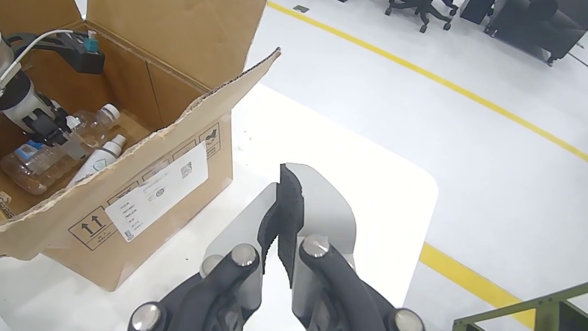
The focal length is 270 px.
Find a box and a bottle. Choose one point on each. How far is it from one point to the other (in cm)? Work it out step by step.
Box: at (173, 27), depth ≈ 33.8 cm
Bottle: at (102, 157), depth ≈ 39.5 cm
Difference in the image plane ≈ 20.8 cm
Depth difference = 39.5 - 33.8 = 5.7 cm
Straight-line distance = √(difference in the image plane² + depth difference²) = √(20.8² + 5.7²) = 21.6 cm
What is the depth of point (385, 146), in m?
1.450
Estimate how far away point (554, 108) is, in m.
1.987
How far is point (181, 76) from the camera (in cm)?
36.4
